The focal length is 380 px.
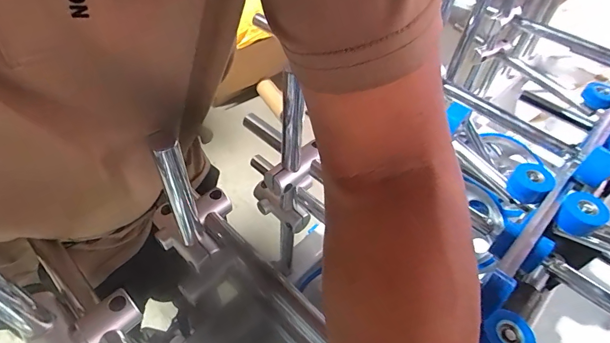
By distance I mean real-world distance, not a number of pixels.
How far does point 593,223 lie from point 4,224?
0.603 m

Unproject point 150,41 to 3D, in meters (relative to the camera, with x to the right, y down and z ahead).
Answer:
(-0.077, -0.064, 0.182)

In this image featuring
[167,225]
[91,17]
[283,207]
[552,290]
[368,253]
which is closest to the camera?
[91,17]

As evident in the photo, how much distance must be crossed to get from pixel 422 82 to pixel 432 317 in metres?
0.116

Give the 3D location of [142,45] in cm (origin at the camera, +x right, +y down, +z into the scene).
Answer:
(-8.0, -6.2, 18.1)

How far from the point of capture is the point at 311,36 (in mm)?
170

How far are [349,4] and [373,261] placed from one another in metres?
0.127

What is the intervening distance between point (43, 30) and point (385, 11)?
0.472 ft

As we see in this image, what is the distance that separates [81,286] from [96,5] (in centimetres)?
25.3

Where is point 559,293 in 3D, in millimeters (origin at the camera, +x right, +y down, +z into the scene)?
(433, 210, 667)

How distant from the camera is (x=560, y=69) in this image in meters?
1.233

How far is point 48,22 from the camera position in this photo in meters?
0.150

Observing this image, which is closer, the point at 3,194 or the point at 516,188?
the point at 3,194

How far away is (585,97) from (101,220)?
801 mm

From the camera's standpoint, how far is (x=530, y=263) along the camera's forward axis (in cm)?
51.1

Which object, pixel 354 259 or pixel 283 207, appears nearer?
pixel 354 259

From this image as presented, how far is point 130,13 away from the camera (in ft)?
0.539

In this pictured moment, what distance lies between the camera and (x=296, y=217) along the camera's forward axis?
0.496 m

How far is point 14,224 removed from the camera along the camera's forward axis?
0.258 meters

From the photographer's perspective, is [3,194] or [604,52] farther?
[604,52]

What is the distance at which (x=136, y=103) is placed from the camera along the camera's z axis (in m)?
0.223

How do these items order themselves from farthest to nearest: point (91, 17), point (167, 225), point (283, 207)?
point (283, 207), point (167, 225), point (91, 17)

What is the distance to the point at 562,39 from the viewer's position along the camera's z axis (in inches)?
28.70
